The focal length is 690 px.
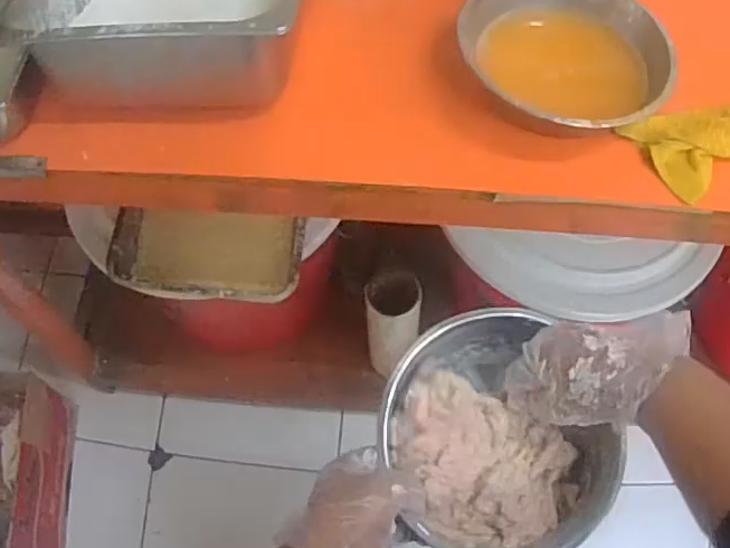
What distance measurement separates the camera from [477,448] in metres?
0.499

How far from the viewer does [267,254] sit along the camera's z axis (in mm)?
982

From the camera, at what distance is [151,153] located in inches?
27.28

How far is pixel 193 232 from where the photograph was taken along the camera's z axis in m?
1.020

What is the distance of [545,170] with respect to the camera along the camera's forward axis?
672mm

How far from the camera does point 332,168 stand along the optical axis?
687mm

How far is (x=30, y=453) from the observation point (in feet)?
3.985

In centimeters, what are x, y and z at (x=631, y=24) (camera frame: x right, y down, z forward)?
(28.3, -27.0, 66.6)

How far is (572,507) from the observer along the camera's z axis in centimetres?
52.4

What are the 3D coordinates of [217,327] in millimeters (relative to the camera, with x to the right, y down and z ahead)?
(-302, 109, 1379)

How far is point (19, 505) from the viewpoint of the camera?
116.5 centimetres

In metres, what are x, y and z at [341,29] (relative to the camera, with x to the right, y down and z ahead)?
(-0.031, -0.276, 0.745)
